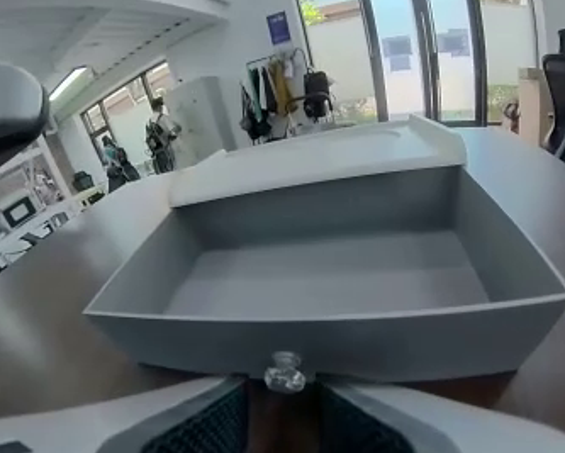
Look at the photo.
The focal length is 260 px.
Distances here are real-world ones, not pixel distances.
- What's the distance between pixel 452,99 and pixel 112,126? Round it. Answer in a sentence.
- They're about 6.9 metres apart.
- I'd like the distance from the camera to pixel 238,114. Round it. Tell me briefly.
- Estimated at 4.2 metres.
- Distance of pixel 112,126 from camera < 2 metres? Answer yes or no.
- No.
